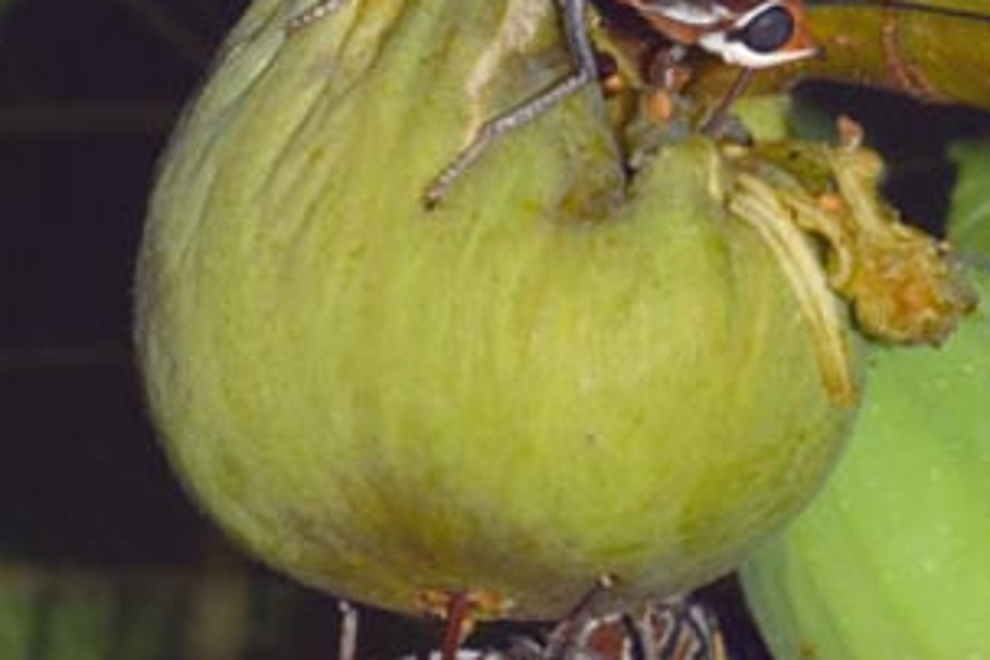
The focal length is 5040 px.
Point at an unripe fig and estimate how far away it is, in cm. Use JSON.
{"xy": [472, 302], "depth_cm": 26.8}
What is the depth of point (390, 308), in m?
0.268
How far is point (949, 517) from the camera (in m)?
0.307
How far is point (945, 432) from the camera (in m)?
0.307
